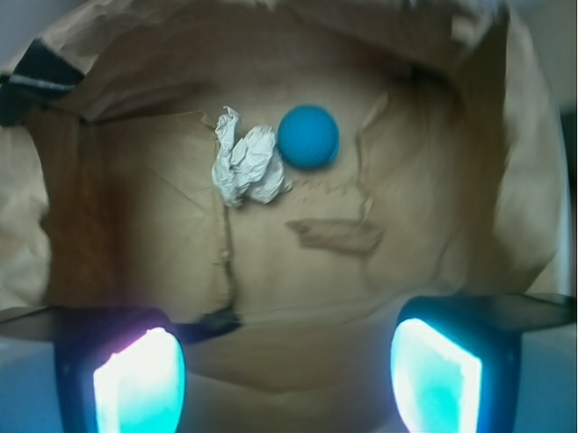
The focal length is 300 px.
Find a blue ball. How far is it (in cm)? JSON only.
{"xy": [308, 136], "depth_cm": 18.1}
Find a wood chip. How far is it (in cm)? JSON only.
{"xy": [336, 234], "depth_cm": 20.5}
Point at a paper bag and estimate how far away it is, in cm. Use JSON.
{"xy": [81, 225], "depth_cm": 20.4}
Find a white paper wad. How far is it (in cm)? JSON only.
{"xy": [244, 167], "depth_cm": 17.3}
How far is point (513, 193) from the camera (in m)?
0.122
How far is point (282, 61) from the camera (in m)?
0.202
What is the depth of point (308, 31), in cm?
18.3
